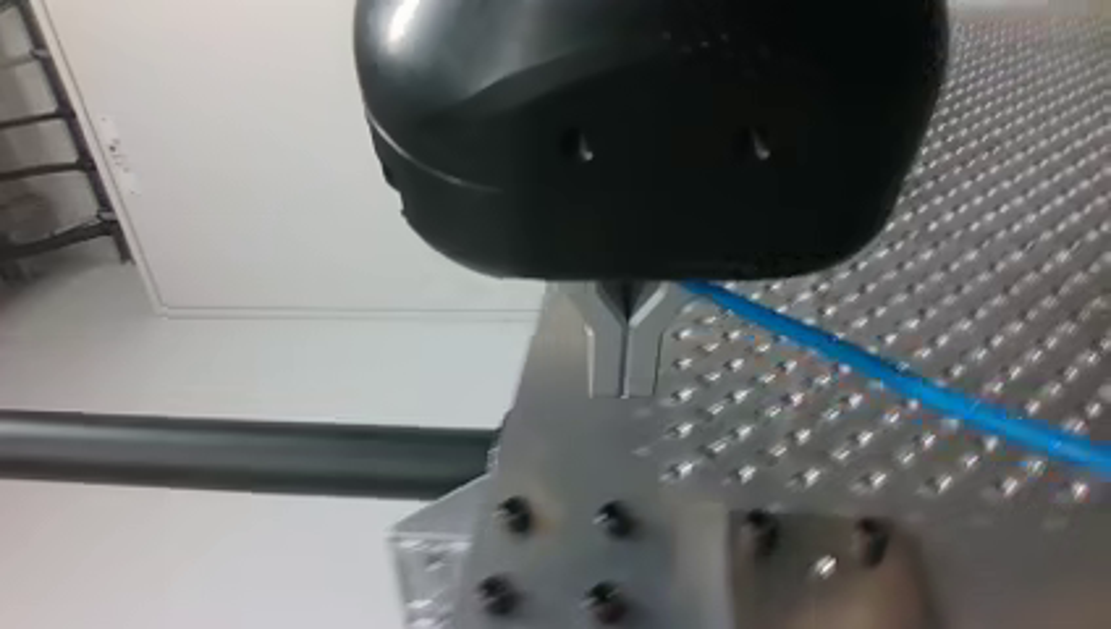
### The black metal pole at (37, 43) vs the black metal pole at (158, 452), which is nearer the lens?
Out of the black metal pole at (37, 43) and the black metal pole at (158, 452), closest to the camera is the black metal pole at (158, 452).

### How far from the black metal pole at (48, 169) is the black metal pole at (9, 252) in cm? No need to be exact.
A straight line from the black metal pole at (9, 252) to the black metal pole at (48, 169) would be 22 centimeters long.

